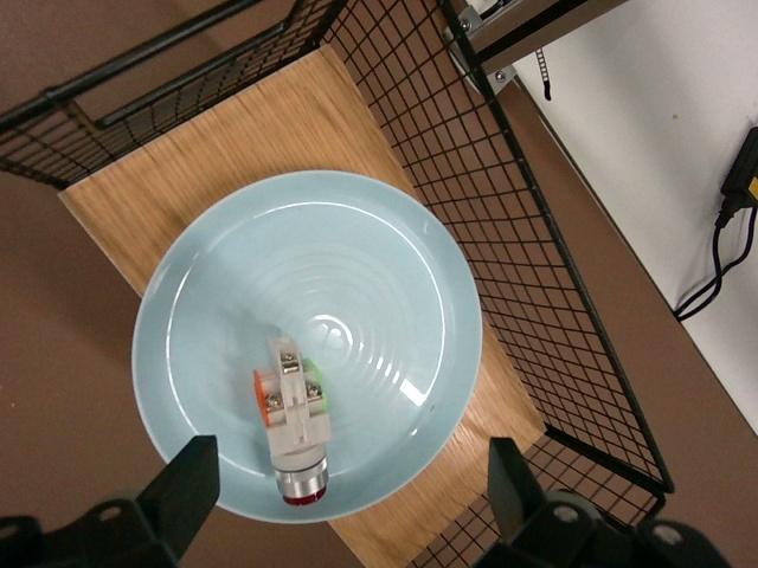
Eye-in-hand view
the button physical width = 2.9 centimetres
true length of the button = 8.4 centimetres
depth at the plate = 25.3 centimetres
